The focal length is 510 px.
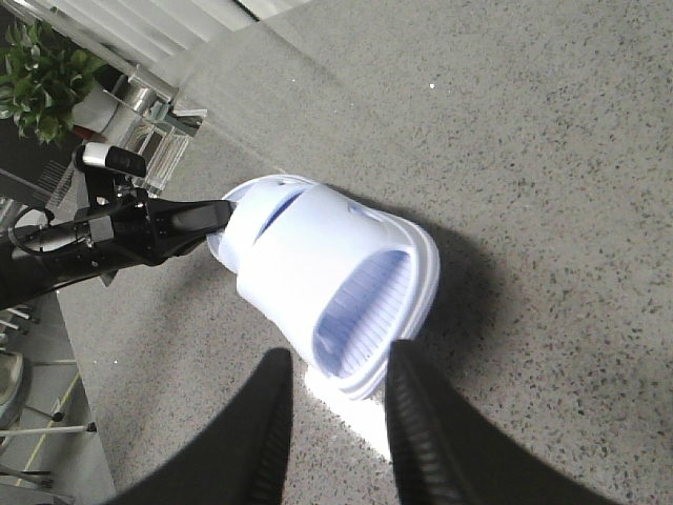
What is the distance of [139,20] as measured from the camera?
1213 mm

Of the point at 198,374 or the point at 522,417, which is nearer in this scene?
the point at 522,417

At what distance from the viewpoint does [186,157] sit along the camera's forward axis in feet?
2.826

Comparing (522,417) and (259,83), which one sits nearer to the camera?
(522,417)

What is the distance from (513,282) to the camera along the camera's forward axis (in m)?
0.288

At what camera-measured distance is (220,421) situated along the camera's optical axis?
0.083 metres

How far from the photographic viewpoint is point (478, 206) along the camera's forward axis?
0.333 metres

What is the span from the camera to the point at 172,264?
0.678m

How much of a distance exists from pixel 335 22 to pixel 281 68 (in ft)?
0.362

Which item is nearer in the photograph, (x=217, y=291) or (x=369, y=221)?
(x=369, y=221)

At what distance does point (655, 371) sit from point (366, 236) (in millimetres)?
145

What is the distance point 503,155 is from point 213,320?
1.086 feet

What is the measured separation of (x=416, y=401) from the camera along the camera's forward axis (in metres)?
0.087

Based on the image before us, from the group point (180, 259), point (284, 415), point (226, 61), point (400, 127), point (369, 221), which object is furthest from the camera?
point (226, 61)

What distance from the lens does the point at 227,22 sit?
3.225 ft

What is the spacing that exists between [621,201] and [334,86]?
369 millimetres

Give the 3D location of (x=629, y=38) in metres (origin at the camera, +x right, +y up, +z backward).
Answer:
(0.171, 0.121, -0.308)

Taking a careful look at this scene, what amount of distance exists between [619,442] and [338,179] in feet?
1.040

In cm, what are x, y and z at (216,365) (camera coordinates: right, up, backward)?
(-11.6, -11.6, -48.2)

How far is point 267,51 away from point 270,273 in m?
0.594

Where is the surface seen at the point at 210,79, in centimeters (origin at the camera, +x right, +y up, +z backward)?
(-24.5, 30.6, -97.6)

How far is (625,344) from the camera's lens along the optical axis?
232 mm

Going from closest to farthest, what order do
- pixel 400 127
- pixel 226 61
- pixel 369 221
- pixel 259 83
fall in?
pixel 369 221, pixel 400 127, pixel 259 83, pixel 226 61
